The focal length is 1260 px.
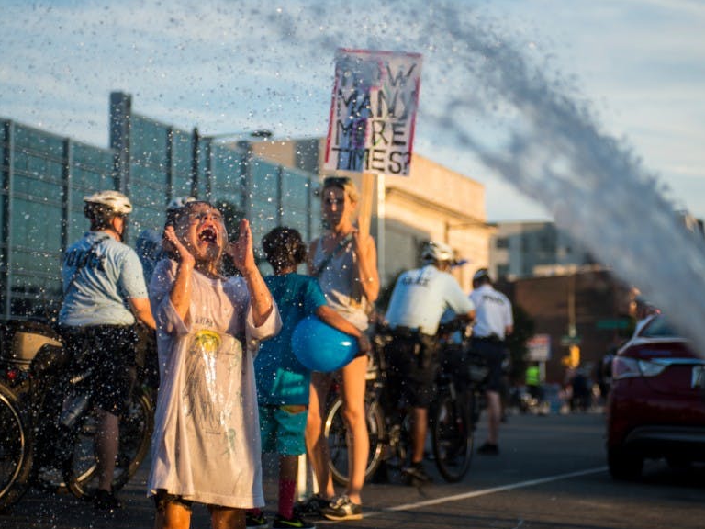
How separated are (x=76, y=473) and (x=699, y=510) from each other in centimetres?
430

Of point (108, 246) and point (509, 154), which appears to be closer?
point (509, 154)

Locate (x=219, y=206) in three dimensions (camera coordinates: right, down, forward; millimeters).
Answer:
(-738, -325, 7034)

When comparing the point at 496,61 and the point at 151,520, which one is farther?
the point at 151,520

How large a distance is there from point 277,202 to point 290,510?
101 inches

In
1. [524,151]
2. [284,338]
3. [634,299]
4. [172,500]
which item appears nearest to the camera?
[524,151]

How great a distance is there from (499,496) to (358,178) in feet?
66.5

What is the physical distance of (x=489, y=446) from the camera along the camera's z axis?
14.0 metres

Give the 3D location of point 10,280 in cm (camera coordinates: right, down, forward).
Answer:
(-228, 11, 845)

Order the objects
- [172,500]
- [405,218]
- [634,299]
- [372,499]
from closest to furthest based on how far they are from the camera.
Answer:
[172,500] → [372,499] → [634,299] → [405,218]

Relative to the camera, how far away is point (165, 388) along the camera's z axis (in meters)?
4.53

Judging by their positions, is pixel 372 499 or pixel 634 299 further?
pixel 634 299

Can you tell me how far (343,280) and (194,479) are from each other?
3434 millimetres

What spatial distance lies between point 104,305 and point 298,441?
160cm

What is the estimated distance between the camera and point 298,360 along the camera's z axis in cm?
706

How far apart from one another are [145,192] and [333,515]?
345cm

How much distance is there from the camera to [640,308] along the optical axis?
13480 mm

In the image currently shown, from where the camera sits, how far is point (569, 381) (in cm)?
5898

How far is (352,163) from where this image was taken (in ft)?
30.2

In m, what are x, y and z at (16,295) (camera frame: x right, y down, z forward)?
(-2.41, 0.22, 9.09)

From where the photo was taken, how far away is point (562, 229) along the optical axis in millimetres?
3001

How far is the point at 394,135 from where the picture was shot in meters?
9.76

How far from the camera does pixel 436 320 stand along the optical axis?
32.8 ft
